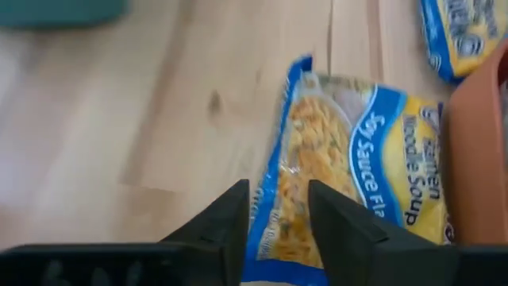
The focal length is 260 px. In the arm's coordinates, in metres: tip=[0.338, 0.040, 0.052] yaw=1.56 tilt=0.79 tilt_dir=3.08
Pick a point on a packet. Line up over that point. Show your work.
Packet: pixel (357, 138)
Going straight down, the gripper lands at: (274, 201)
Error right in the picture ≈ 0.048 m
Error up in the picture ≈ 0.037 m
Picture right, in the arm's axes = (cos(yaw), sin(yaw)) = (cos(1.56), sin(1.56)) = (0.011, 1.000)
Picture up, in the arm's axes = (-sin(yaw), cos(yaw)) = (-1.000, 0.011)
Move = error right × picture right + error up × picture up = 0.048 × (0.011, 1.000) + 0.037 × (-1.000, 0.011) = (-0.036, 0.048) m
New position = tip + move = (0.338, 0.040) + (-0.036, 0.048) = (0.302, 0.088) m
Distance to move = √((-0.036)² + 0.048²) = 0.060 m
Lined up already (within 0.02 m)? 0.060 ≥ 0.02, so no
